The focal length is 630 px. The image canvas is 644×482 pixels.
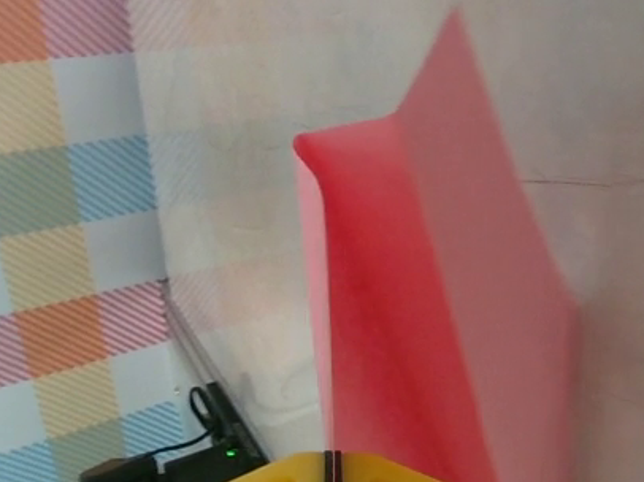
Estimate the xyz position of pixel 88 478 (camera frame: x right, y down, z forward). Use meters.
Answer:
(-0.165, 0.167, 0.434)

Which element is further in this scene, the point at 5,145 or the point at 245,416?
the point at 5,145

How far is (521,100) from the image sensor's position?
0.514 feet

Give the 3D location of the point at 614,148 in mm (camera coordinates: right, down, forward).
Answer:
(63, -20, 134)

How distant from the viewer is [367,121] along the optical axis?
0.226 m

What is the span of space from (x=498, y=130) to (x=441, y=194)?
3.1cm

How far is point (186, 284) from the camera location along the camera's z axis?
60.6cm

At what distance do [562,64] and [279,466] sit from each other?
111mm

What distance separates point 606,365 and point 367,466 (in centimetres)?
9.1

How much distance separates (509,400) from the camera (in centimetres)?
17.3

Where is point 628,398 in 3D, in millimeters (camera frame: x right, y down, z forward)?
(72, 37, 144)

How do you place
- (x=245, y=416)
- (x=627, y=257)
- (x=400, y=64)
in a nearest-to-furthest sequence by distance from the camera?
1. (x=627, y=257)
2. (x=400, y=64)
3. (x=245, y=416)

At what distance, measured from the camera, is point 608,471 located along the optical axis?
0.155m

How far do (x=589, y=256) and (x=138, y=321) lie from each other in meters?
0.680

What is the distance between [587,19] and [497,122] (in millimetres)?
38

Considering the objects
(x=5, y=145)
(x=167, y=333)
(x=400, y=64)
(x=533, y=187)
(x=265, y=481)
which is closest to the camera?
(x=265, y=481)

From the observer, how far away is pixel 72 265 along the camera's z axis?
698 mm

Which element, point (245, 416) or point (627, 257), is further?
point (245, 416)

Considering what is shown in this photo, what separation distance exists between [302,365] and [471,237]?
190mm

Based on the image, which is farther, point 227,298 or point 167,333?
point 167,333

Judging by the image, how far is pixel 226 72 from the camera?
1.189 feet

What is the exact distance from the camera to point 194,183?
48.7 cm

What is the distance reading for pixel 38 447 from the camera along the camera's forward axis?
2.440ft
